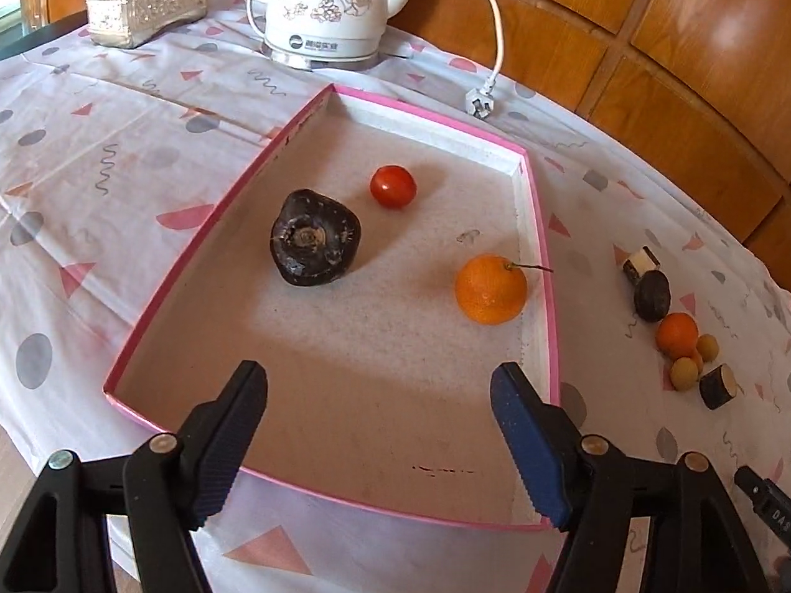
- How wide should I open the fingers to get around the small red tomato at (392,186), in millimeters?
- 31mm.
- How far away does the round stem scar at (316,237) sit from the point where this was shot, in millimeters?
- 190mm.
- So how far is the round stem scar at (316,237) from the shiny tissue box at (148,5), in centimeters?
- 46.8cm.
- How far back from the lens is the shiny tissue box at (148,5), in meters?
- 0.359m.
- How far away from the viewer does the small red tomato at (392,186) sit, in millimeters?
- 241mm.
